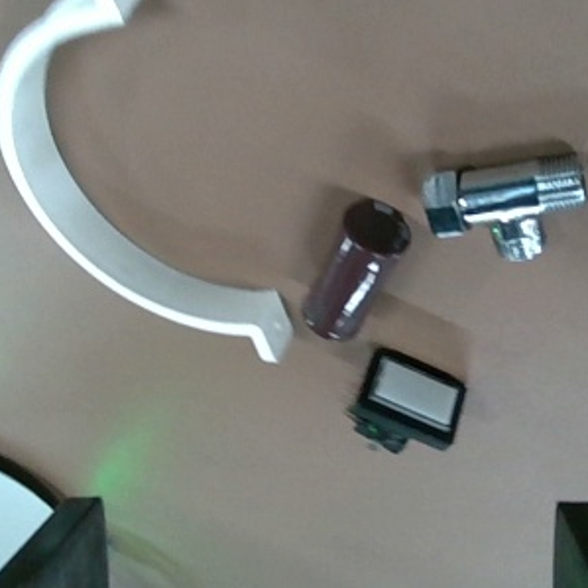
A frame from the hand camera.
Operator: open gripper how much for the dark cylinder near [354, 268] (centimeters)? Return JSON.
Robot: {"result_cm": 2.3}
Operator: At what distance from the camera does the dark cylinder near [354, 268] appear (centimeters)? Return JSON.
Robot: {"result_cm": 30.6}
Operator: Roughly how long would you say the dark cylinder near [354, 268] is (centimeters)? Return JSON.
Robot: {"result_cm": 6.5}
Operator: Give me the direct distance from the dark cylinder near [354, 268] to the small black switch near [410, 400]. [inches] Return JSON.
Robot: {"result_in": 3.5}
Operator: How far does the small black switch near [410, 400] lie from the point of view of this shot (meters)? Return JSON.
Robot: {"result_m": 0.362}
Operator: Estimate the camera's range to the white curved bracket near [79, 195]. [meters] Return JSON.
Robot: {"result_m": 0.351}
